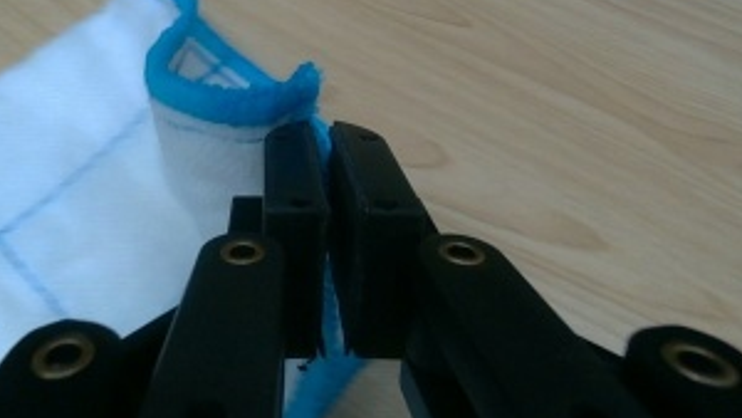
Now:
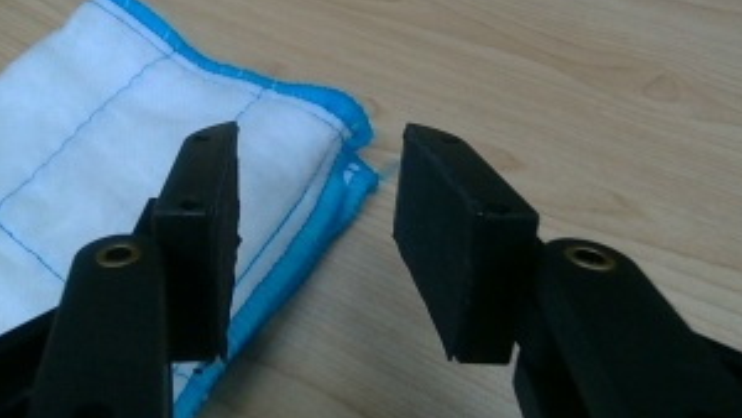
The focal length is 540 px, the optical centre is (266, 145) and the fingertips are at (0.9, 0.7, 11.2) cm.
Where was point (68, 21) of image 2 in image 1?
[104, 5]
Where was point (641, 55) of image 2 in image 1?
[739, 127]
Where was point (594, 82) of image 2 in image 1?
[688, 154]
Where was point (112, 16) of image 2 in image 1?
[159, 6]
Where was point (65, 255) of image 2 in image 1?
[83, 300]
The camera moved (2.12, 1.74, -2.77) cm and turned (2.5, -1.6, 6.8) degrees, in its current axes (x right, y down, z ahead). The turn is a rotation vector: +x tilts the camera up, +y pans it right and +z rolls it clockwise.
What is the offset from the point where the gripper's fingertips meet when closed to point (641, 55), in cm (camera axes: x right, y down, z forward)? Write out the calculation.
Same point in image 1: (739, 127)
Lens distortion: small
Corrected for the turn = (739, 127) rotated by (-2.5, 1.6, -6.8) degrees = (761, 92)
Shift in x = 761 − 641 = 120 px
Pixels from centre = 761 − 266 = 495 px
Depth = (focal length × move right − pixels from centre × move ahead) ÷ shift = (540 × 2.12 − 495 × (-2.77)) ÷ 120 = (1144.8 − (-1371.15)) ÷ 120 = 2515.95 ÷ 120 = 21.0 cm
Right of the camera ≈ 14.8 cm
Down from the camera ≈ -3.5 cm
Offset = (right, down, depth) − fingertips = (14.8, -3.5, 21.0) − (0.9, 0.7, 11.2) = (13.9, -4.2, 9.8) cm
Between the fingers? no
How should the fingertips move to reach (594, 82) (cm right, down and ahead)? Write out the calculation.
Same point in image 1: (688, 154)
Lens distortion: small
Corrected for the turn = (688, 154) rotated by (-2.5, 1.6, -6.8) degrees = (712, 126)
Shift in x = 712 − 594 = 118 px
Pixels from centre = 712 − 266 = 446 px
Depth = (focal length × move right − pixels from centre × move ahead) ÷ shift = (540 × 2.12 − 446 × (-2.77)) ÷ 118 = (1144.8 − (-1235.42)) ÷ 118 = 2380.22 ÷ 118 = 20.2 cm
Right of the camera = (x − centre x) × depth ÷ focal length = (594 − 266) × 20.2 ÷ 540 = 12.3 cm
Down from the camera = (y − centre y) × depth ÷ focal length = (82 − 145) × 20.2 ÷ 540 = -2.4 cm
Offset = (right, down, depth) − fingertips = (12.3, -2.4, 20.2) − (0.9, 0.7, 11.2) = (11.4, -3.1, 9.0) cm
Between the fingers? no
